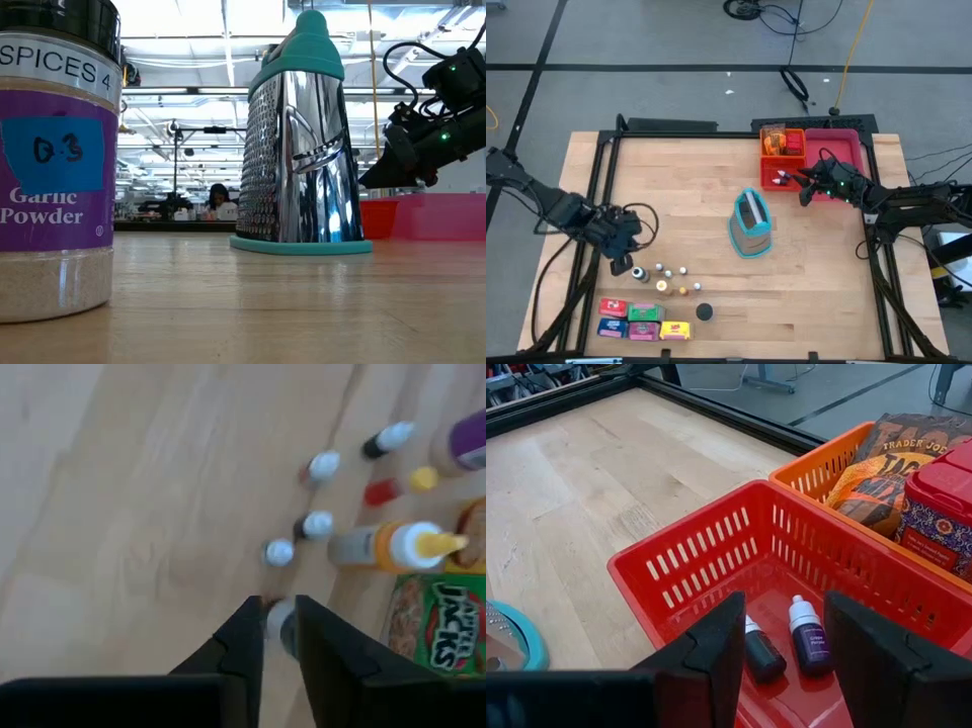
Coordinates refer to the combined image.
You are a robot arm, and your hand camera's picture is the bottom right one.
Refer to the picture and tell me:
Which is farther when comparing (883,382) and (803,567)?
(883,382)

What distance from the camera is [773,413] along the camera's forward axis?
251.4 cm

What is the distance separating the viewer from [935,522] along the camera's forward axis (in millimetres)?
144

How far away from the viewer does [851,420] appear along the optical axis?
222.0cm

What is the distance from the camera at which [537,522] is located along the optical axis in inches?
13.17

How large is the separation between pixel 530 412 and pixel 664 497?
38.7cm

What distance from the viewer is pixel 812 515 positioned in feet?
0.608

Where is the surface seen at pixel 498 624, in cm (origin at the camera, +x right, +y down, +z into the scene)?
(-13.3, 4.5, 19.7)

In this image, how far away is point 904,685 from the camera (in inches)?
2.25

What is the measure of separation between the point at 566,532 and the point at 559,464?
0.515 ft

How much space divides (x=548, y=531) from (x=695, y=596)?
18.4 centimetres

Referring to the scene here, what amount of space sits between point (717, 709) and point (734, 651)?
0.017m

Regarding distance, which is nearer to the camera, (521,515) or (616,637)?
(616,637)

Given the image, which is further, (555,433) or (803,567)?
(555,433)

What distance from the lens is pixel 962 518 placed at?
0.132 m

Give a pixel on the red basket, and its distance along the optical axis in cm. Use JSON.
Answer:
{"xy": [731, 546], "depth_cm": 22.4}

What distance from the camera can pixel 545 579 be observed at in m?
0.270

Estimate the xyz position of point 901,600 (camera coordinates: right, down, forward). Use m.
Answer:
(0.086, 0.027, 0.156)
